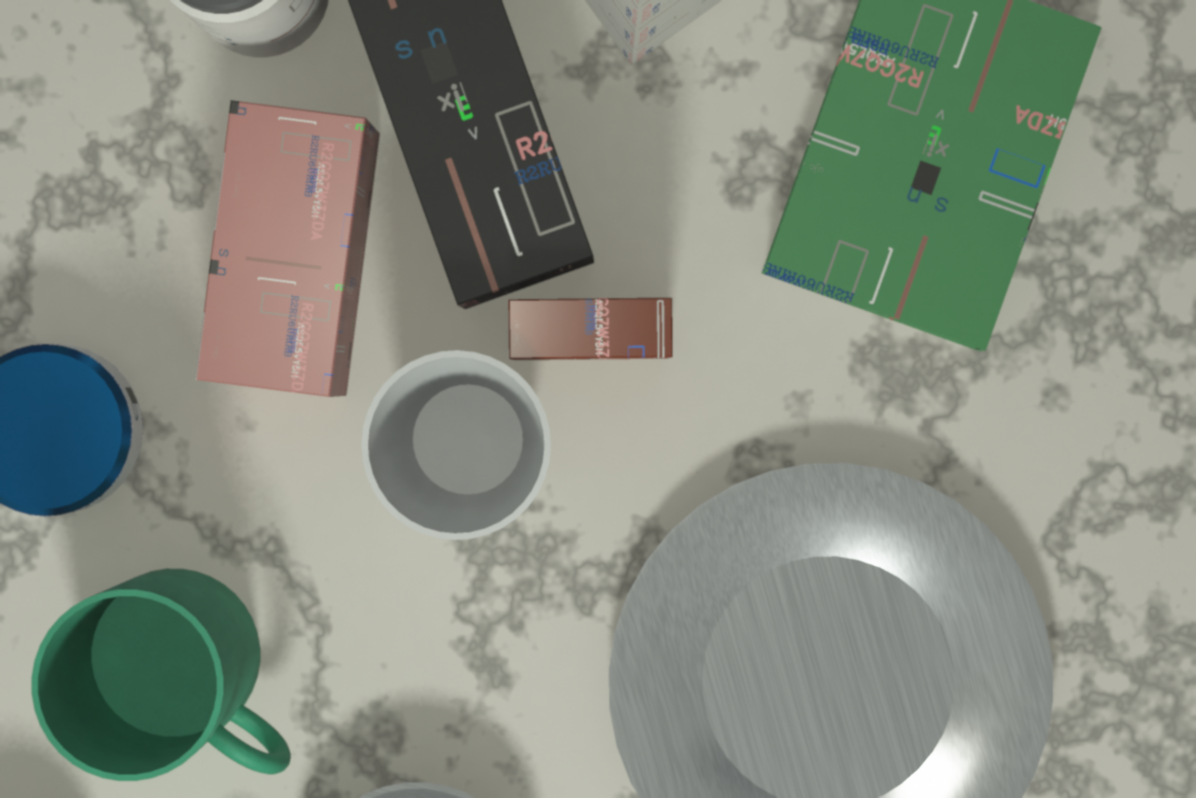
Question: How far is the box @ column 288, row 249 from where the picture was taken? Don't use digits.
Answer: one hundred eight centimetres

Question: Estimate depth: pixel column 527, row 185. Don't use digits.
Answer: one hundred nine centimetres

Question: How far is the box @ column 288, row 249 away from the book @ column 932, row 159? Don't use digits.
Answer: thirty-two centimetres

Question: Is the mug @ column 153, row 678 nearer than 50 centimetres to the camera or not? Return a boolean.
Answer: false

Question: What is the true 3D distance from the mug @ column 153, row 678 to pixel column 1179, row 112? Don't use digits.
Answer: fifty-nine centimetres

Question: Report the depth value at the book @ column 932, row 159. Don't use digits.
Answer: one hundred thirteen centimetres

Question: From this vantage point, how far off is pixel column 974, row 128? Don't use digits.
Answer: one hundred thirteen centimetres

